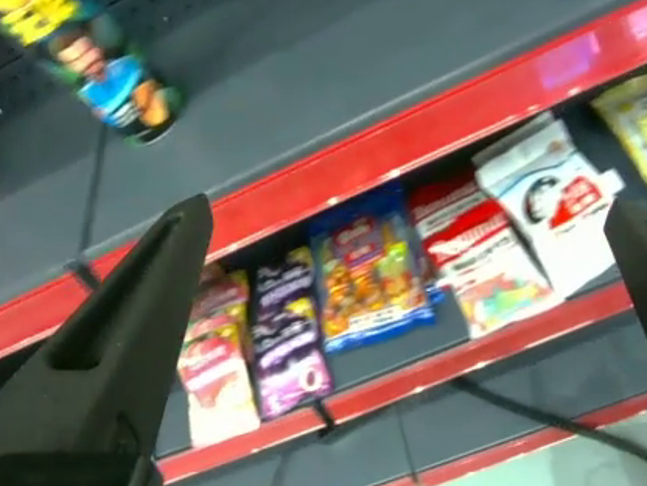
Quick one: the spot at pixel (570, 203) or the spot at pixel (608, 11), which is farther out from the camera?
The spot at pixel (570, 203)
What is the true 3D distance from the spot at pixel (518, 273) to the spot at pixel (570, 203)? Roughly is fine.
12 centimetres
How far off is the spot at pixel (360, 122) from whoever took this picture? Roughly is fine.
35 centimetres
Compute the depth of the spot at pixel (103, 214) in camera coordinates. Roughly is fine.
44 centimetres
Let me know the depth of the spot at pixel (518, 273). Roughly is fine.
65 centimetres
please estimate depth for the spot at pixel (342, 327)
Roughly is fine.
72 centimetres
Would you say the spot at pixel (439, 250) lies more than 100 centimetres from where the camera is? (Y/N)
N
